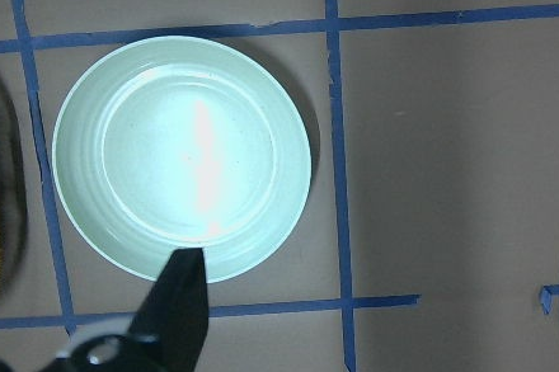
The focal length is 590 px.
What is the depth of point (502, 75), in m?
0.471
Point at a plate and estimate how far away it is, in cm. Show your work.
Location: (182, 151)
Edge pixels: (52, 159), (310, 159)
Size in pixels = 310 − 52 = 258 px
Real size ≈ 19.9 cm
Distance from the camera = focal length × real size / size in pixels = 590 × 19.9 / 258 = 45.5 cm
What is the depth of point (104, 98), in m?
0.456
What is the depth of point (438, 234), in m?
0.497
